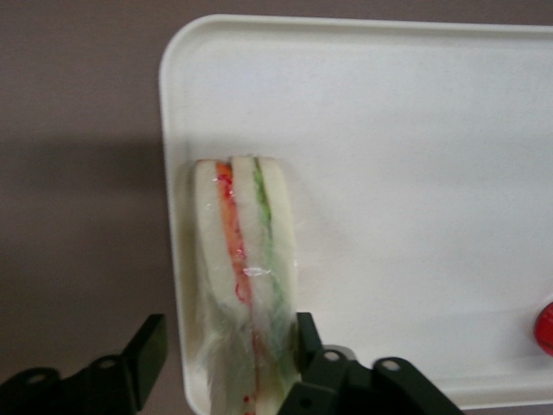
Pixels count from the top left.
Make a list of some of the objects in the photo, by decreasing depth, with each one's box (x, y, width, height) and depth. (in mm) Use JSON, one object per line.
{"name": "white tray", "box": [161, 16, 392, 397], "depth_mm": 220}
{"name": "wrapped sandwich", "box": [194, 156, 103, 259], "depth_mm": 149}

